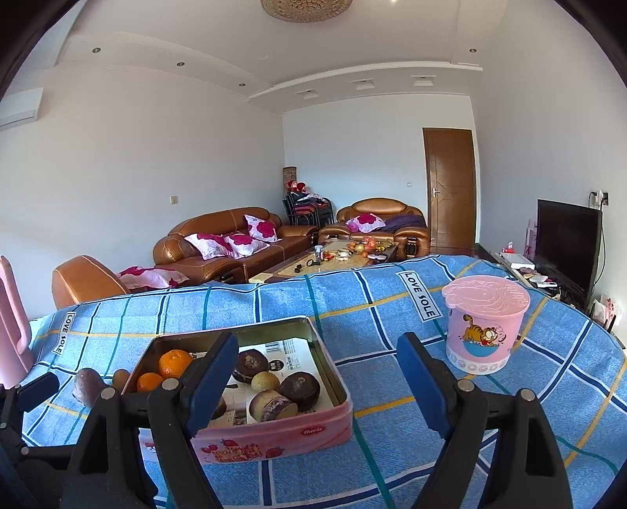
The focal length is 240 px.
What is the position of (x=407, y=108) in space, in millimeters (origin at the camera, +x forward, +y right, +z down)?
(3299, 1598, -2817)

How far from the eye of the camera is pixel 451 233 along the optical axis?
368.8cm

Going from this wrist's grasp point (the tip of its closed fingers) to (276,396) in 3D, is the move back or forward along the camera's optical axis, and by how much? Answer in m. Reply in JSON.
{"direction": "forward", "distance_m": 0.049}

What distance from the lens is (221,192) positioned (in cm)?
299.0

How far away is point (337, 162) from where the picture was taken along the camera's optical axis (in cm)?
401.9

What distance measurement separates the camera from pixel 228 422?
0.18 meters

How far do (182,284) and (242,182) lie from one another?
7.881ft

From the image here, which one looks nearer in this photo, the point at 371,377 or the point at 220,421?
the point at 220,421

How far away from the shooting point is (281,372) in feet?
0.82

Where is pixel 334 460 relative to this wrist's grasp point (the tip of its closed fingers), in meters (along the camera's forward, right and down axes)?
(0.012, 0.013, 0.109)

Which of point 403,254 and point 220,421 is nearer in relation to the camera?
point 220,421

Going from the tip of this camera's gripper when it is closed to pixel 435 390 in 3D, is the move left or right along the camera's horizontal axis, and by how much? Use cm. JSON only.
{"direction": "right", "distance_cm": 4.2}

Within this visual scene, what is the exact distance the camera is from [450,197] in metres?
3.53

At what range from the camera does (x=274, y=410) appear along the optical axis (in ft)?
0.53

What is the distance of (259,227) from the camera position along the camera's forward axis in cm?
300.3

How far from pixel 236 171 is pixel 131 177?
5.567 ft

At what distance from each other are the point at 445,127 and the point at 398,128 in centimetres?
85.6

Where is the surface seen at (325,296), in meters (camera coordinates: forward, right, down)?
(0.333, 0.013, 0.038)

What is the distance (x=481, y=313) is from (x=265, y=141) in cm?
438.0

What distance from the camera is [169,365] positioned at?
20.8 cm

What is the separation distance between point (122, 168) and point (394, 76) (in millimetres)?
3798

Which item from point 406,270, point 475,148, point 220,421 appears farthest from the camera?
point 475,148

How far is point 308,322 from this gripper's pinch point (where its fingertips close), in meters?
0.15

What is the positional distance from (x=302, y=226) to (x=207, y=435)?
3562 mm

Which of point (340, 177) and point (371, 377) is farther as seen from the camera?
point (340, 177)

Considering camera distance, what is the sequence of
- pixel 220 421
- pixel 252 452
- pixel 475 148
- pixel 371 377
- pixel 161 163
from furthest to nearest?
pixel 475 148
pixel 161 163
pixel 371 377
pixel 220 421
pixel 252 452

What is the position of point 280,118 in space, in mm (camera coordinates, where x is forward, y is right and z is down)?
(4046, -709, -2999)
